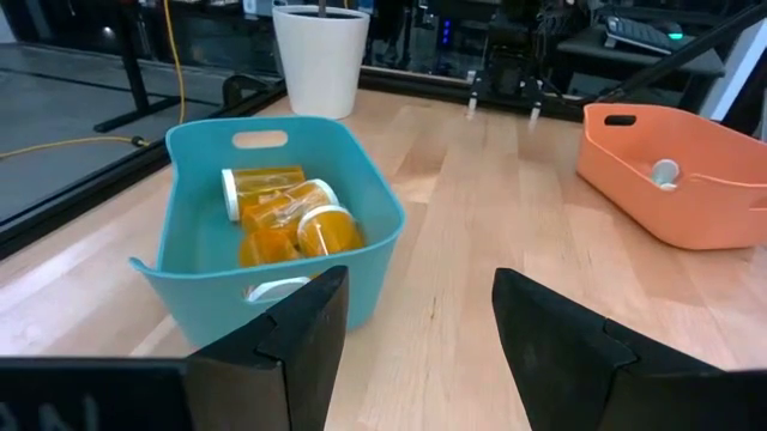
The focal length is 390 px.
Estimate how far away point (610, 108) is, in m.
0.49
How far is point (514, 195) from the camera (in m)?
0.45
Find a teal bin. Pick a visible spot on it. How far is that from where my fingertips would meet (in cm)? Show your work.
Where the fingertips would meet: at (422, 287), depth ≈ 11.0 cm
Teal bin: at (197, 293), depth ≈ 19.3 cm
Ahead = object depth - fingertip depth = 19.3 - 11.0 = 8.3 cm
Right of the fingertips ≈ -10.5 cm
Down from the fingertips ≈ 1.8 cm
Distance = √(ahead² + right² + down²) = √(8.3² + (-10.5)² + 1.8²) = 13.5 cm
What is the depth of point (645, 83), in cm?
64.2
